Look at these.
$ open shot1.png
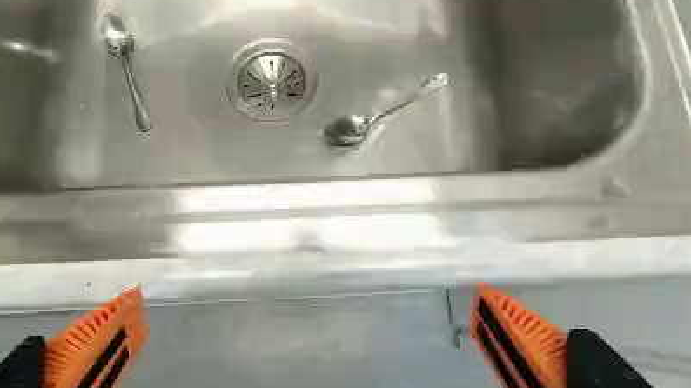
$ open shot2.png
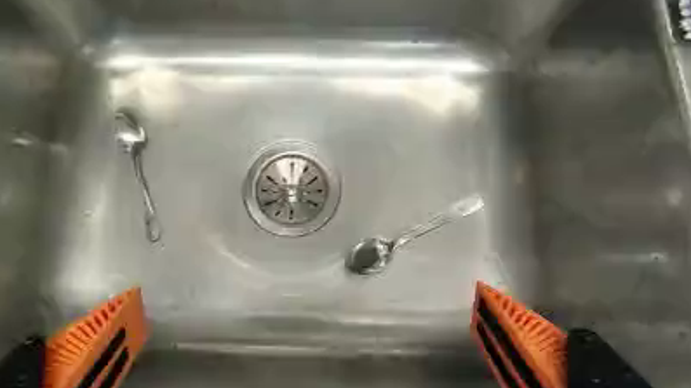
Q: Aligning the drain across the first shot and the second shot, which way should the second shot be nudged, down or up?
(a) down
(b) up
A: (b)
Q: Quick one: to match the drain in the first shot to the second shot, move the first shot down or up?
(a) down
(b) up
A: (a)
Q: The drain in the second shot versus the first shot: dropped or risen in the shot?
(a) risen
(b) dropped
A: (b)
